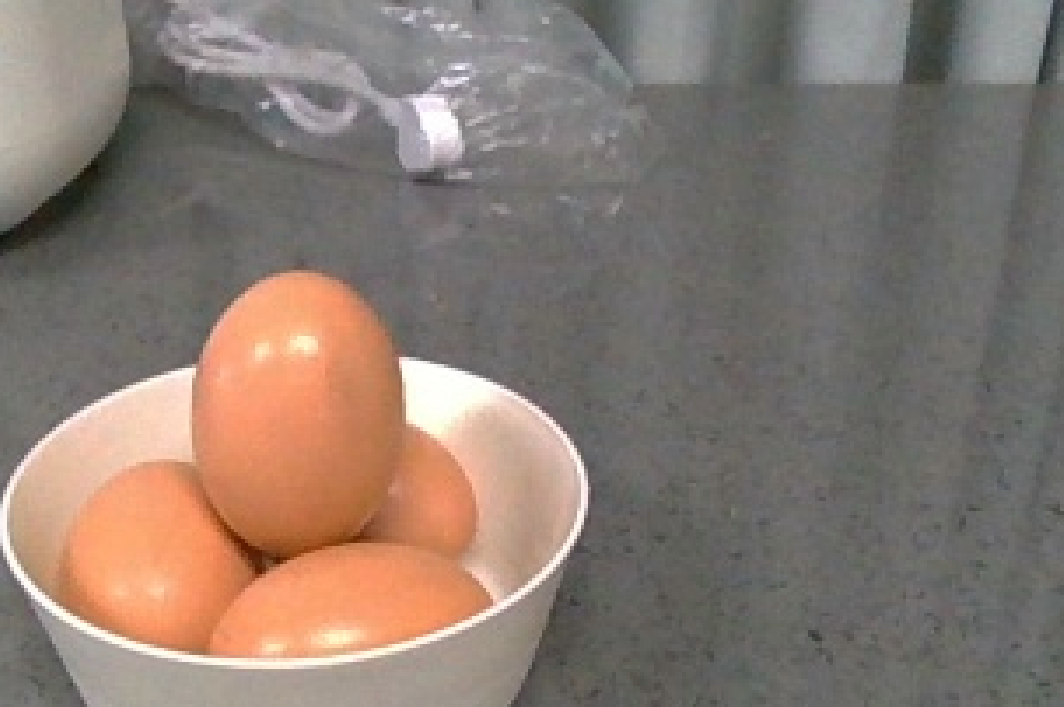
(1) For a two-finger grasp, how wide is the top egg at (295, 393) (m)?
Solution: Maybe 0.040 metres.
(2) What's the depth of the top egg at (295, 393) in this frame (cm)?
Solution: 26.3 centimetres.
